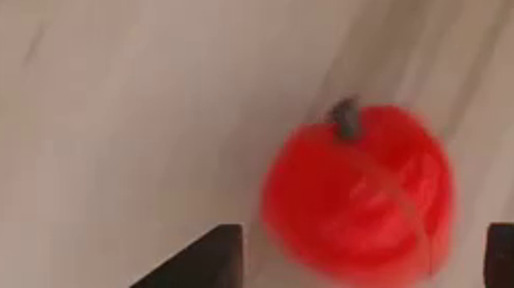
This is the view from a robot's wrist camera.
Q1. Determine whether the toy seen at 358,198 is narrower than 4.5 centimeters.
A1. no

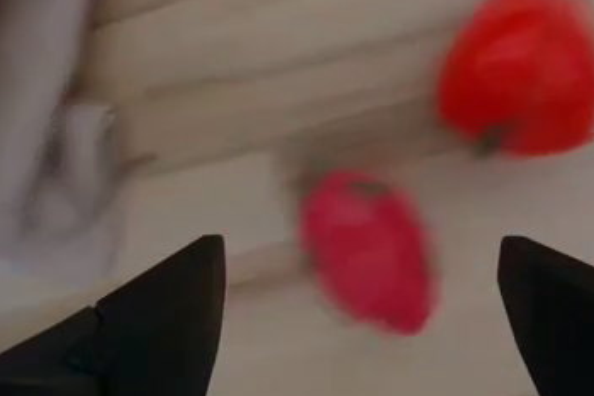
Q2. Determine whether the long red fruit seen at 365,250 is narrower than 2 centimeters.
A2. no

